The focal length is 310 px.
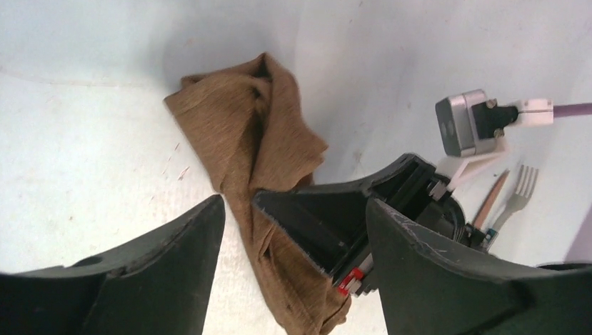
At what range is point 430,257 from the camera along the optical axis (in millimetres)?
79

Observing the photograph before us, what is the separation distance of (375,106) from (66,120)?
0.749ft

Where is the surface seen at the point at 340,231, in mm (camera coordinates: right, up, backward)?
(31, -45, -212)

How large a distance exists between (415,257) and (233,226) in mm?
188

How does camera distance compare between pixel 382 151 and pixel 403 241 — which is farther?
pixel 382 151

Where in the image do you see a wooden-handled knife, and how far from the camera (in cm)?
[490, 198], 41.3 cm

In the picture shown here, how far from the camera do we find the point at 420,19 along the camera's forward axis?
0.265 metres

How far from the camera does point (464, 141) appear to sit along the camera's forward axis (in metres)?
0.188

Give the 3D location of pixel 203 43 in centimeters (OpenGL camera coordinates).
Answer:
(-5.9, 8.0, -19.7)

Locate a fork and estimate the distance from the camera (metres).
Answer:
(519, 191), 0.430 metres

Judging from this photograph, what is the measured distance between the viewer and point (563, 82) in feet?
1.307

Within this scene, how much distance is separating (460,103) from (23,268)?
11.64 inches

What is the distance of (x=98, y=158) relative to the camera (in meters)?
0.193

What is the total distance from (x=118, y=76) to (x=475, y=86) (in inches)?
13.04

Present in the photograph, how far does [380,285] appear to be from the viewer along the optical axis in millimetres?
124

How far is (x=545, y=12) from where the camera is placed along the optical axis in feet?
1.099

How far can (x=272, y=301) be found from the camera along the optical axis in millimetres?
267

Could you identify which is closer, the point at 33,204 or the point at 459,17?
the point at 33,204

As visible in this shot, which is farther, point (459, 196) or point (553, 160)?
point (553, 160)
